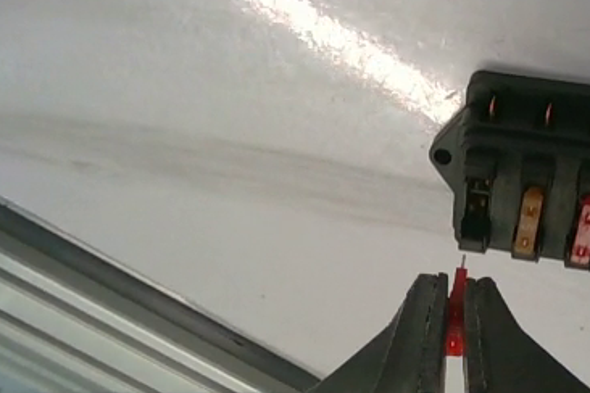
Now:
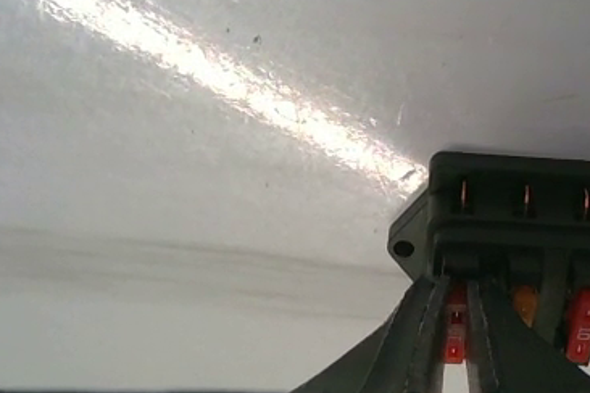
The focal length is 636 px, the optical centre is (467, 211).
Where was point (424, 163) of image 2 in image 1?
[464, 83]
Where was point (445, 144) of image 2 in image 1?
[482, 64]
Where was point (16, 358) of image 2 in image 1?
[138, 240]
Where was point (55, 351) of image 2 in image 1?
[166, 237]
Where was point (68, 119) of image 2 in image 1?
[181, 36]
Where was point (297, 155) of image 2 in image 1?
[358, 73]
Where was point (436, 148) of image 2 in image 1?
[474, 68]
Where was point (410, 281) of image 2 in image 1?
[452, 194]
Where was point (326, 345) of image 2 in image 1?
[380, 249]
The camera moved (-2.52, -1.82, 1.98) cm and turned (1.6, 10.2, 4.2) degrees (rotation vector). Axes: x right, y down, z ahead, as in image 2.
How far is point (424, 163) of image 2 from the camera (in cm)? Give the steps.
In image 1: (464, 83)
Lens distortion: small
Corrected for the turn = (464, 83) rotated by (-1.6, -10.2, -4.2) degrees = (341, 104)
Parallax in x = 341 − 424 = -83 px
Pixels from centre = 341 − 467 = -126 px
Depth = (focal length × move right − pixels from centre × move ahead) ÷ parallax = (636 × (-2.52) − (-126) × 1.98) ÷ (-83) = (-1602.72 − (-249.48)) ÷ (-83) = -1353.24 ÷ (-83) = 16.3 cm
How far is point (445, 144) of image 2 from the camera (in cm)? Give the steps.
In image 1: (482, 64)
Lens distortion: small
Corrected for the turn = (482, 64) rotated by (-1.6, -10.2, -4.2) degrees = (358, 84)
Parallax in x = 358 − 445 = -87 px
Pixels from centre = 358 − 467 = -109 px
Depth = (focal length × move right − pixels from centre × move ahead) ÷ parallax = (636 × (-2.52) − (-109) × 1.98) ÷ (-87) = (-1602.72 − (-215.82)) ÷ (-87) = -1386.9 ÷ (-87) = 15.9 cm
